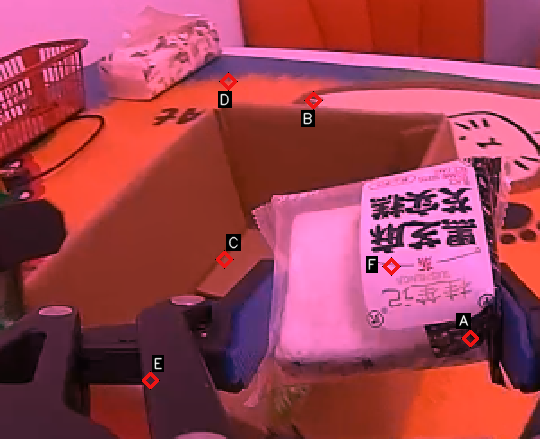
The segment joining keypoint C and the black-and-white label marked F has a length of 11.3 inches.
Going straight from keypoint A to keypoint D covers 24.7 inches.
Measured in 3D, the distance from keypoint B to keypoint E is 21.9 inches.
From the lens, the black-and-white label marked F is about 5.0 inches away.
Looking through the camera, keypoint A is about 4.6 inches away.
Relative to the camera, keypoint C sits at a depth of 16.1 inches.
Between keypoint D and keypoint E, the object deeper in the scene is keypoint D.
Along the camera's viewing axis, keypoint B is 24.1 inches out.
